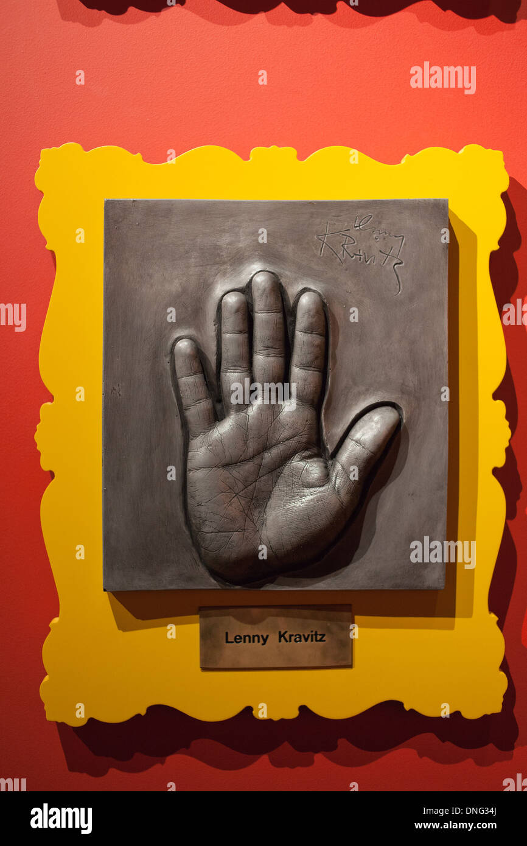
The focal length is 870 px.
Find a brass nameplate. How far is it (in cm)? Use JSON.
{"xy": [275, 637], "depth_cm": 56.4}
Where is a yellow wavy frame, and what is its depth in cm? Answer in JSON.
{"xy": [69, 444], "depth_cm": 56.5}
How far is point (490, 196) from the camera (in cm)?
56.1
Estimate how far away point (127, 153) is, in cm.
56.1
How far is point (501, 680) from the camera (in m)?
0.567
